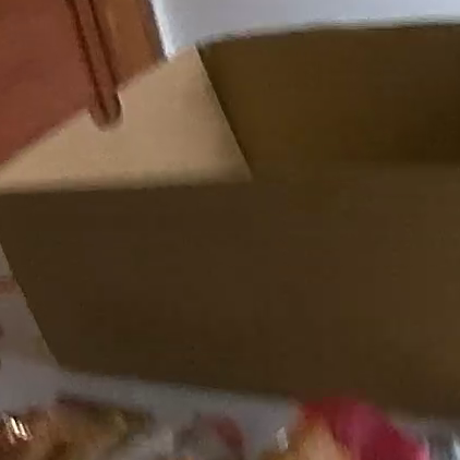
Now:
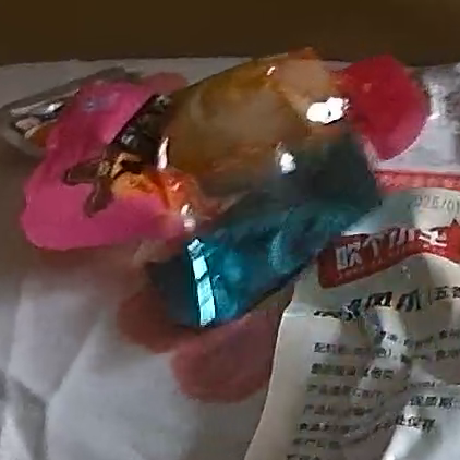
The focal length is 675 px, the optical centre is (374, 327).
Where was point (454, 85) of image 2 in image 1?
out of view
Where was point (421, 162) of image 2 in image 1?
out of view
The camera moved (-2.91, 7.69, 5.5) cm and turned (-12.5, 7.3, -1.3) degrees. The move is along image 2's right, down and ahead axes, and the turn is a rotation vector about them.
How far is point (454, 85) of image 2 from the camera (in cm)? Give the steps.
Same point in image 1: out of view, so can't triangulate
Depth by eye: about 19.9 cm
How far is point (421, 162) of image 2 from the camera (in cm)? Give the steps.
Same point in image 1: out of view, so can't triangulate
Depth by eye: about 19.2 cm
